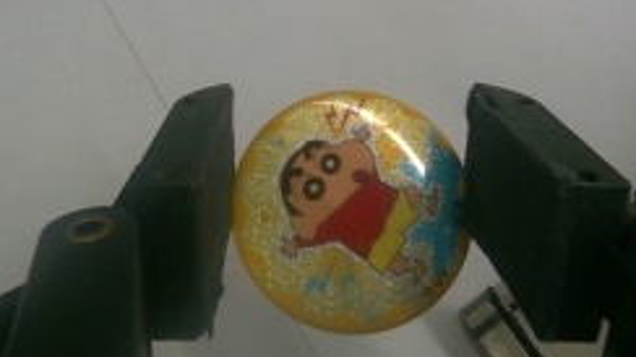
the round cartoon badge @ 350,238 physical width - 33mm
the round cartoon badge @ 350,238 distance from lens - 83mm
